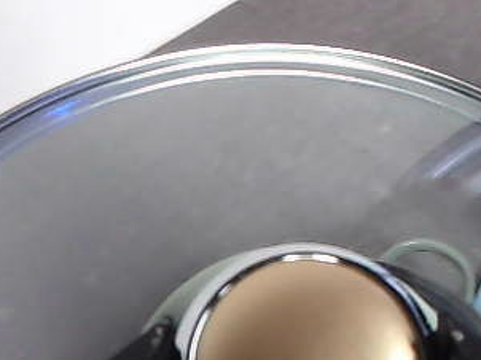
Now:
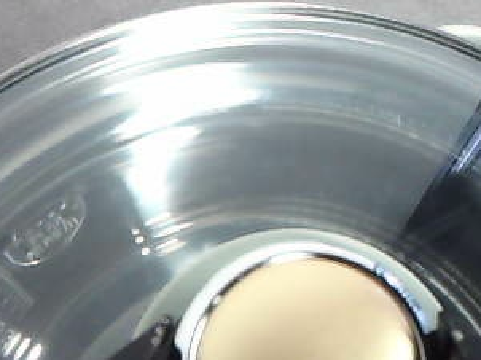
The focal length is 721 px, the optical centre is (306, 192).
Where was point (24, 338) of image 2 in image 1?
out of view
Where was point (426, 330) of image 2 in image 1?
moved
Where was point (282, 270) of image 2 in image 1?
moved
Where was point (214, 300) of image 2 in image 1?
moved
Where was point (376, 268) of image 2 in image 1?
moved
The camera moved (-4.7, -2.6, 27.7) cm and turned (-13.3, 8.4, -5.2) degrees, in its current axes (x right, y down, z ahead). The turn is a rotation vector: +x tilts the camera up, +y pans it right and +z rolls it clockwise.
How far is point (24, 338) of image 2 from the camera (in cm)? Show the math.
Match in image 1: out of view, so can't triangulate
Depth by eye ≈ 18.8 cm
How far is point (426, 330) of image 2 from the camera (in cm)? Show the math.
Match in image 1: it moved, so can't triangulate
Depth by eye ≈ 11.6 cm
